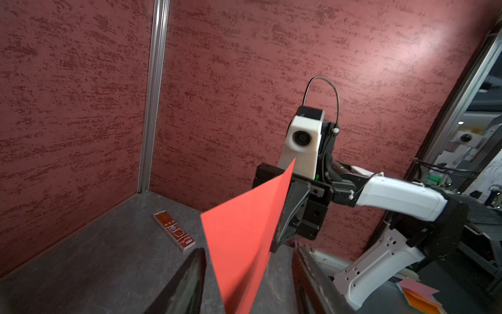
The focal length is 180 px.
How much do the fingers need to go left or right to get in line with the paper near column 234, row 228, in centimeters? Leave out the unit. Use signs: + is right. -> -0.6
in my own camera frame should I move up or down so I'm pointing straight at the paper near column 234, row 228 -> up
